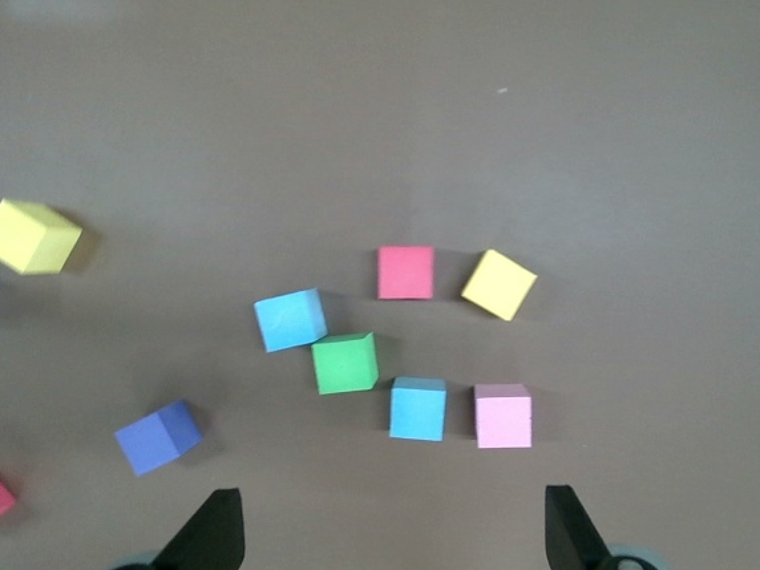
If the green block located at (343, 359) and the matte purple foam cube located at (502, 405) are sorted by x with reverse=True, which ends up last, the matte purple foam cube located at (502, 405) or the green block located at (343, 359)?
the green block
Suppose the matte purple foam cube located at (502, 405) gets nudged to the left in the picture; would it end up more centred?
yes
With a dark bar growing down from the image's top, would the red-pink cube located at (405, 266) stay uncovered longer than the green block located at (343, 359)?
no
